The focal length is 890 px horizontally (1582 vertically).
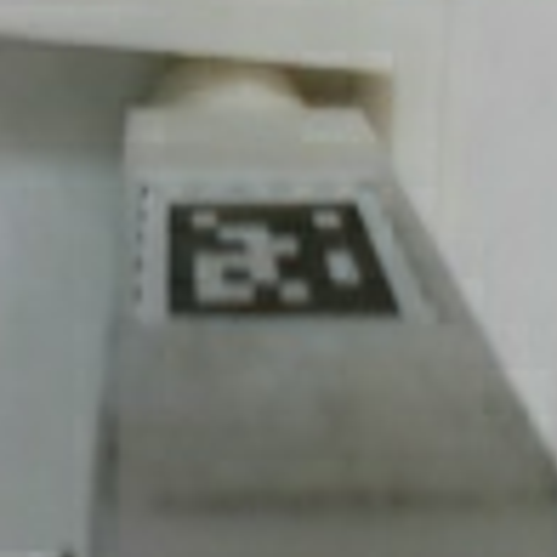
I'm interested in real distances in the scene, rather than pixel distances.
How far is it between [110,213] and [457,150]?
5.6 cm

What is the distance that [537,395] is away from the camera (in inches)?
5.03

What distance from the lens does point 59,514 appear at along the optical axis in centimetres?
15.2

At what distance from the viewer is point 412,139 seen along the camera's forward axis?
12.0cm

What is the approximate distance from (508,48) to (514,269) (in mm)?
17

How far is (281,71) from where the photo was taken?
0.396ft

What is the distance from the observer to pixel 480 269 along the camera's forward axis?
0.12m

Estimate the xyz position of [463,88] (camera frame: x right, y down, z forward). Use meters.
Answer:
(0.024, -0.014, 0.120)

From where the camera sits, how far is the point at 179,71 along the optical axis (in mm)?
116

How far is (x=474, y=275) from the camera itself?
12.4 centimetres

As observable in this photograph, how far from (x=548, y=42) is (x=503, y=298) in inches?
0.80

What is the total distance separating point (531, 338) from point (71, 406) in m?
0.07

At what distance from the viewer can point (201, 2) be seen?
114mm

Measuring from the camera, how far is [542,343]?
0.13 metres

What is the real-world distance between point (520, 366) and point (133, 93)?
6.3 centimetres

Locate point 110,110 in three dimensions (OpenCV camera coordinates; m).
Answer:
(-0.027, -0.015, 0.141)

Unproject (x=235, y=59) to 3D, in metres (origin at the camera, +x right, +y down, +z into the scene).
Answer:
(-0.006, -0.016, 0.117)
